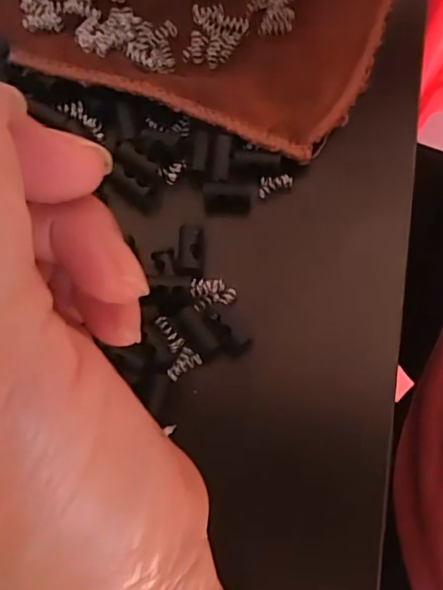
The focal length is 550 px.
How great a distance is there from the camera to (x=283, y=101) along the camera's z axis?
22.4 cm

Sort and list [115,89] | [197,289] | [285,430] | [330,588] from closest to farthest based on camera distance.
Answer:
[197,289], [115,89], [330,588], [285,430]

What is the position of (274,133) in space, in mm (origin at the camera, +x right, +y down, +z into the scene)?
(20, -62, 215)

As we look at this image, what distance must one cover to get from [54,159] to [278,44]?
152 mm

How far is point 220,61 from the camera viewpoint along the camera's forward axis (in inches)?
9.28

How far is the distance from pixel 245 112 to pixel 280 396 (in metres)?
0.228

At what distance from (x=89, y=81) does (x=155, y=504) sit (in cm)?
16.5

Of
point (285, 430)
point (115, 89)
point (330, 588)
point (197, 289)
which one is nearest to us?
point (197, 289)

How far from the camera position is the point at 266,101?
22.4 centimetres

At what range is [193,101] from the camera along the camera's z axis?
21.7 cm

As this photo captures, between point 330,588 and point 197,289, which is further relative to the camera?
point 330,588

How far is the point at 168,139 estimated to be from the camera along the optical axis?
214 millimetres

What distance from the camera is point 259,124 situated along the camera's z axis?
21.7 centimetres

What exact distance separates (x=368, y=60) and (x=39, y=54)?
13.4cm

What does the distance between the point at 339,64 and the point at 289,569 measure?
268 millimetres

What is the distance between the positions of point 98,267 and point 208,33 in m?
0.153

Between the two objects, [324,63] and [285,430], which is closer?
[324,63]

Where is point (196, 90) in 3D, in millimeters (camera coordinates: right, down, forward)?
(-9, -80, 223)

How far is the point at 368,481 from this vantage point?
36.2cm

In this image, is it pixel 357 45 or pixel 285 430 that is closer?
pixel 357 45

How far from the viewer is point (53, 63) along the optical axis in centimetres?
22.5

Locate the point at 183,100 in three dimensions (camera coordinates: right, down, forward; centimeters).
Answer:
(-1.4, -7.4, 21.7)

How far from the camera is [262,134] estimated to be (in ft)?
0.704
